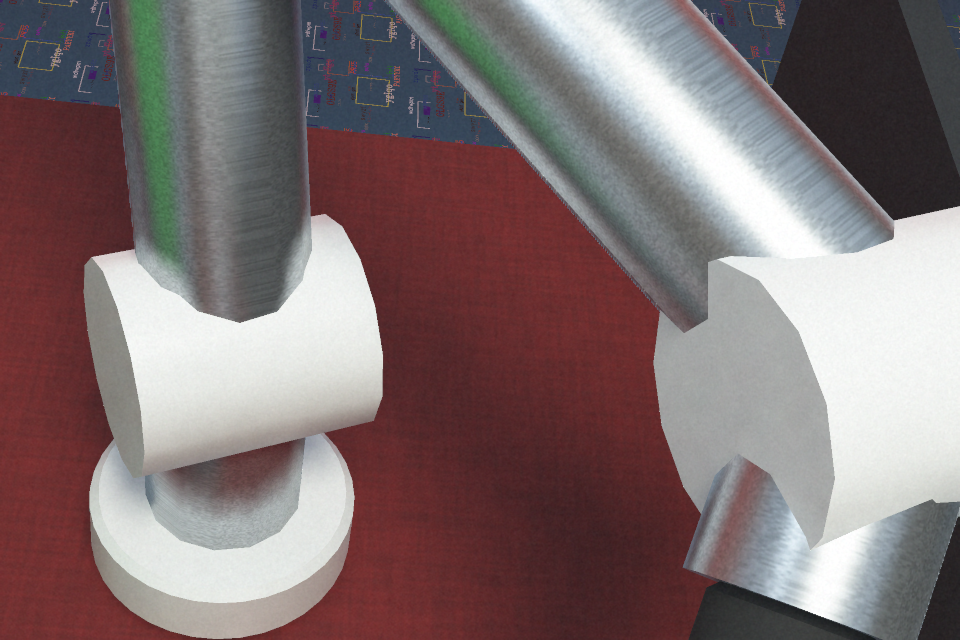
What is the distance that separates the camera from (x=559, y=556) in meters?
0.741

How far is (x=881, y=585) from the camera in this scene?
41.9cm

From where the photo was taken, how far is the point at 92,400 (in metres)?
0.766

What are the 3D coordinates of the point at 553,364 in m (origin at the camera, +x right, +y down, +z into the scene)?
(0.038, 0.023, 0.828)

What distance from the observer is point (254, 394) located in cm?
59.5

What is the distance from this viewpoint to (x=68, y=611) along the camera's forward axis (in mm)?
682

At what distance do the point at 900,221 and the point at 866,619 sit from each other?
0.115 metres

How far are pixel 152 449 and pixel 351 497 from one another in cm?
13.9

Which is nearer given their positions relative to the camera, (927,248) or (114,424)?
(927,248)

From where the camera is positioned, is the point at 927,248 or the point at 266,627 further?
the point at 266,627

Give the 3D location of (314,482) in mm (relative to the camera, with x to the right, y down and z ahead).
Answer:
(-74, 73, 706)

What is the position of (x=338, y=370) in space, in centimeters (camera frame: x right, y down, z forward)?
(-5.4, 1.9, 60.7)

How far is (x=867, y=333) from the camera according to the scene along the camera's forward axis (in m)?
0.409

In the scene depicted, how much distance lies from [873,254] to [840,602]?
9.4 cm

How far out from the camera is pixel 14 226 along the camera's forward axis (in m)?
0.842

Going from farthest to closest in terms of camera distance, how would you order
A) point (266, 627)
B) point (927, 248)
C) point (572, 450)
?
point (572, 450) → point (266, 627) → point (927, 248)

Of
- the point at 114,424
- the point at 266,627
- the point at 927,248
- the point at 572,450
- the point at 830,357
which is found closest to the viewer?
the point at 830,357

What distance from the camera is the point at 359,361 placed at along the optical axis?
60.9cm

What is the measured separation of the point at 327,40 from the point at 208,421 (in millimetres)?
1992

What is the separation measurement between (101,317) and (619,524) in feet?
0.909

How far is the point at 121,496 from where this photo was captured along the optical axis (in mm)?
686

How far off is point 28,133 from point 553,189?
0.510 meters

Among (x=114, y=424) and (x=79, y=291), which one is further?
(x=79, y=291)
